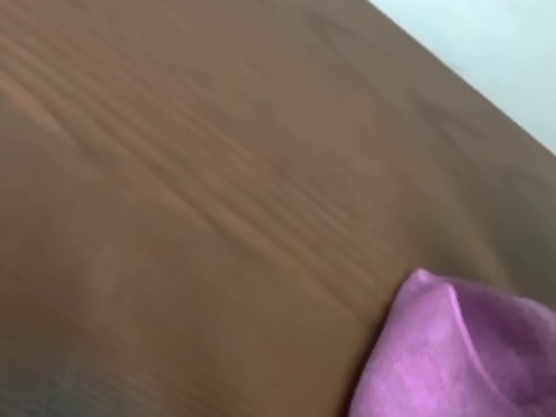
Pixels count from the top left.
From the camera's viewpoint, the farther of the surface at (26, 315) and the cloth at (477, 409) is the cloth at (477, 409).
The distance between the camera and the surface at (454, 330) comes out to 0.33 m.
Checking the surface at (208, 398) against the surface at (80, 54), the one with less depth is the surface at (208, 398).
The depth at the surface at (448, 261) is 0.43 m.
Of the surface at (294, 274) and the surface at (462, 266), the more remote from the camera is the surface at (462, 266).
